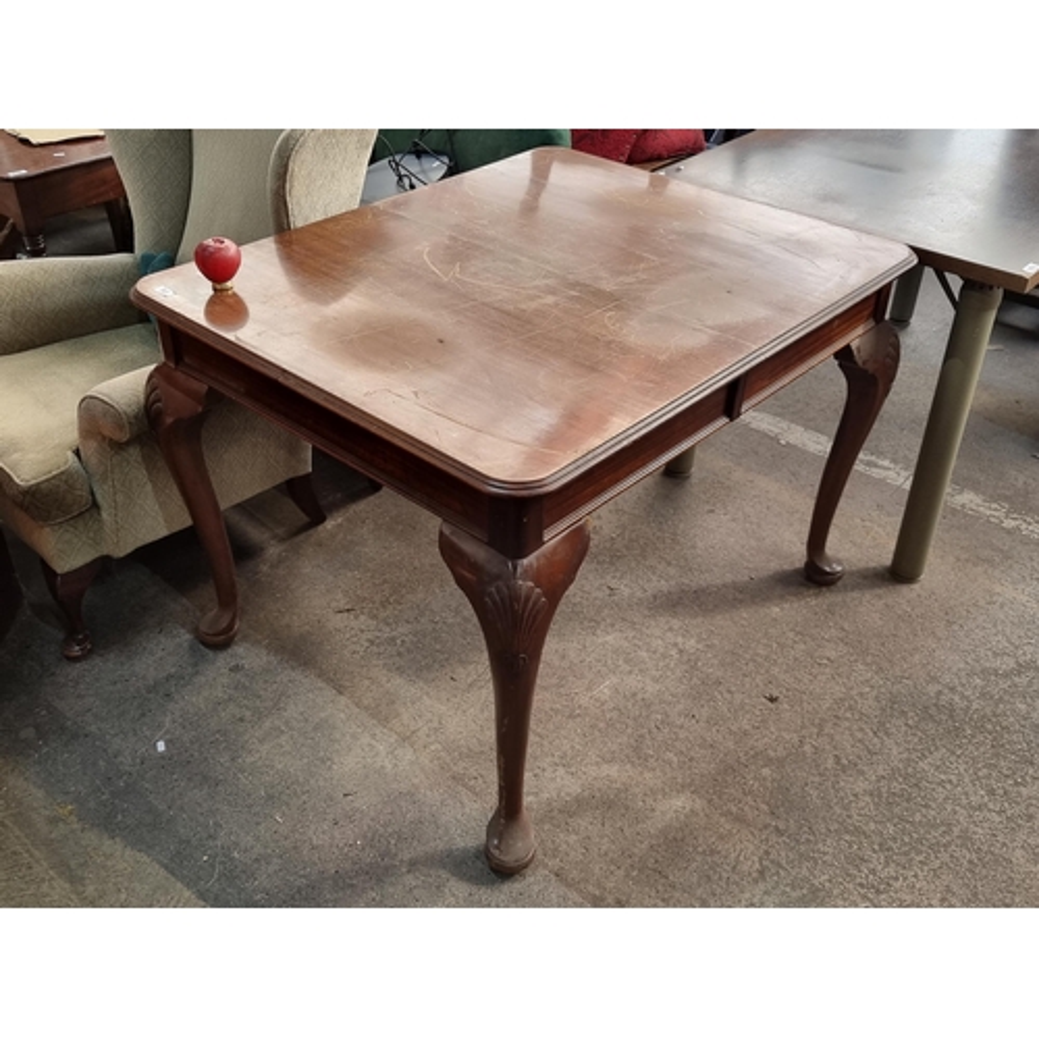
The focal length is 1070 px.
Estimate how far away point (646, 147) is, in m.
3.119
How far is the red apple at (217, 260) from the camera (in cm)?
166.3
